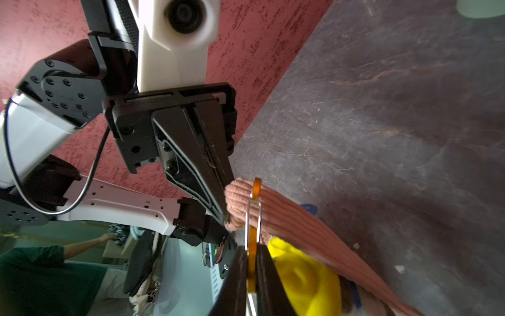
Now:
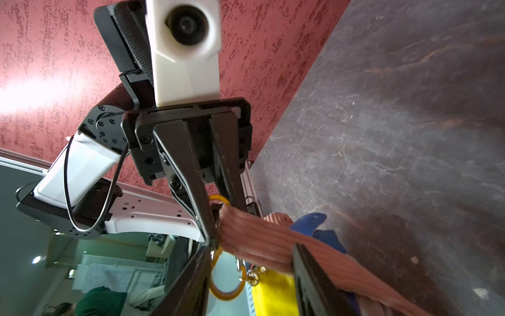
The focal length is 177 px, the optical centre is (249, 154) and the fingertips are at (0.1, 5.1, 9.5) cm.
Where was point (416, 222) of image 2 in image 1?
[359, 214]
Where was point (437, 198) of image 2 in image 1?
[376, 194]
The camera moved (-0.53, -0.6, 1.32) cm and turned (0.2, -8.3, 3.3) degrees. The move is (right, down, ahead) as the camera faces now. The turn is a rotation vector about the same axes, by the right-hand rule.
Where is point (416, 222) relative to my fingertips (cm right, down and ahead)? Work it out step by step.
Same point in image 1: (359, 214)
Lens distortion: small
Corrected for the turn = (359, 214) rotated by (-0.2, 8.3, -3.3) degrees = (402, 214)
Shift in x = 402 - 416 = -14 px
Pixels from centre = 402 - 249 = 153 px
Depth = (focal length * move right - pixels from centre * move ahead) / shift = (177 * (-0.53) - 153 * 1.32) / (-14) = (-93.81 - 201.96) / (-14) = -295.77 / (-14) = 21.1 cm
Right of the camera: about 20.0 cm
Down from the camera: about 7.5 cm
From the fingertips = (right, down, depth) - fingertips = (20.0, 7.5, 21.1) - (0.1, 5.1, 9.5) = (19.9, 2.4, 11.6) cm
Between the fingers? no
